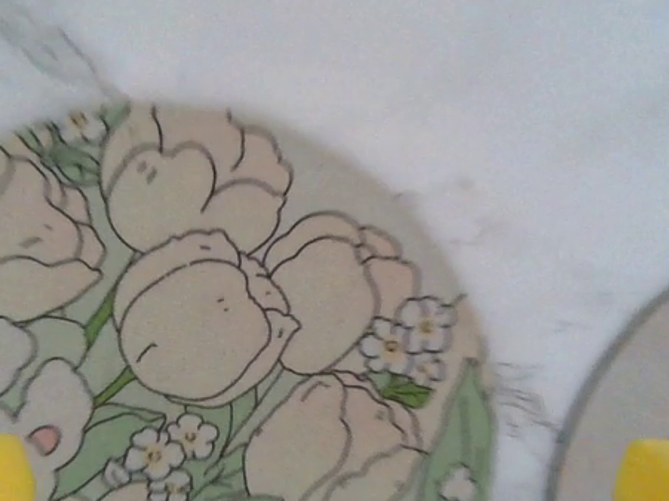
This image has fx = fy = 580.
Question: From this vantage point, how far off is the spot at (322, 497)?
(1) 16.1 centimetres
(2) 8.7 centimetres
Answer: 1

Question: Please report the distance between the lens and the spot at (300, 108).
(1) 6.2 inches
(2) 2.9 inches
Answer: 1

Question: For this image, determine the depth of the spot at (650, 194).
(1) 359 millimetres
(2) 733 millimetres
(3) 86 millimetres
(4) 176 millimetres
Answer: 4

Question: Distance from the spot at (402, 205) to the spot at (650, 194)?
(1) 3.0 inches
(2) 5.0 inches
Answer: 1

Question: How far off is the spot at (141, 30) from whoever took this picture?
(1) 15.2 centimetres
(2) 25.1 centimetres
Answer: 1

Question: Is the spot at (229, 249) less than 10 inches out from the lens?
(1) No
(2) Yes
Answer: 2

